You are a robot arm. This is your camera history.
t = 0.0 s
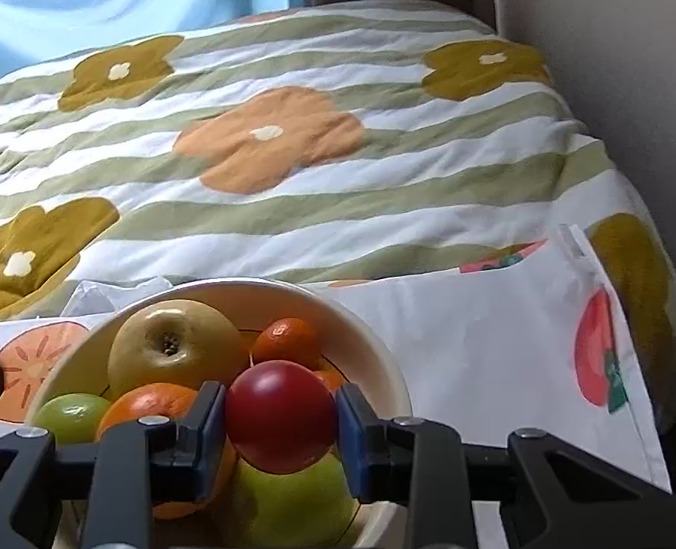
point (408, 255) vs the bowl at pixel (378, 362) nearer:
bowl at pixel (378, 362)
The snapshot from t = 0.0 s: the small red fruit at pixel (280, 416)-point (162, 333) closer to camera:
small red fruit at pixel (280, 416)
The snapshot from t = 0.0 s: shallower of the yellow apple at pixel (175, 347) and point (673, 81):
yellow apple at pixel (175, 347)
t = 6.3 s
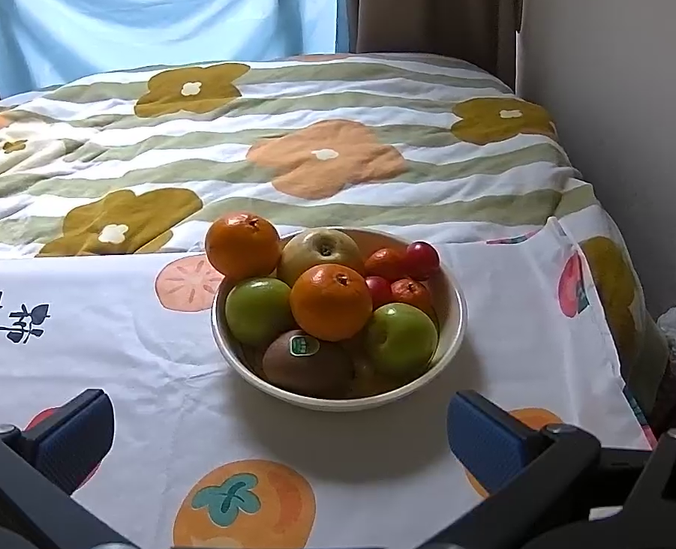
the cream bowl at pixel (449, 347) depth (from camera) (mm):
411
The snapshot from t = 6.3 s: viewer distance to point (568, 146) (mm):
1300
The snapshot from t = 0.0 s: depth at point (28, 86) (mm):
1086
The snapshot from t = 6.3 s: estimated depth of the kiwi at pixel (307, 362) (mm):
387
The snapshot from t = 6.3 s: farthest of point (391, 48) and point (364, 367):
point (391, 48)
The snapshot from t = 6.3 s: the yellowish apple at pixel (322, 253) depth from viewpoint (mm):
444
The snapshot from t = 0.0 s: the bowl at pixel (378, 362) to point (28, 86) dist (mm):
1183
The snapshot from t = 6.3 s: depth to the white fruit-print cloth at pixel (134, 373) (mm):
426
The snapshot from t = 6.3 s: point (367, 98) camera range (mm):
1207
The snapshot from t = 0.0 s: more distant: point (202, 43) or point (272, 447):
point (202, 43)
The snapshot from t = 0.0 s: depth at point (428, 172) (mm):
731
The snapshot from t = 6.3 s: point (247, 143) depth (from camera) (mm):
1082
